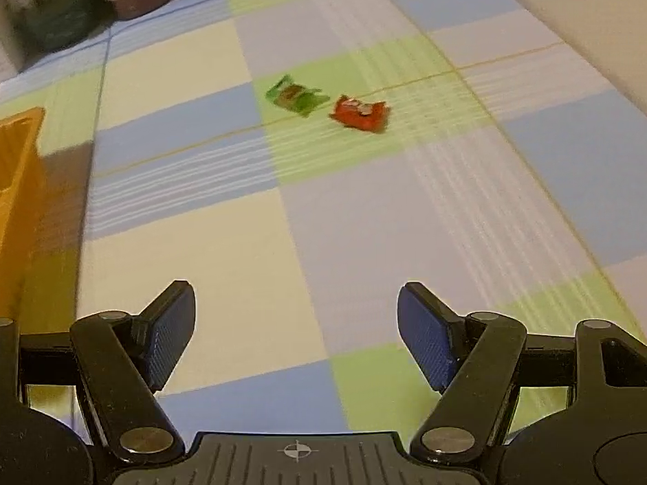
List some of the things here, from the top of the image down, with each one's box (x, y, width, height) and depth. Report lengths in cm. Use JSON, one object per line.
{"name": "green wrapped candy", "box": [265, 74, 65, 43], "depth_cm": 44.2}
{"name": "red wrapped candy", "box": [330, 95, 59, 38], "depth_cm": 40.1}

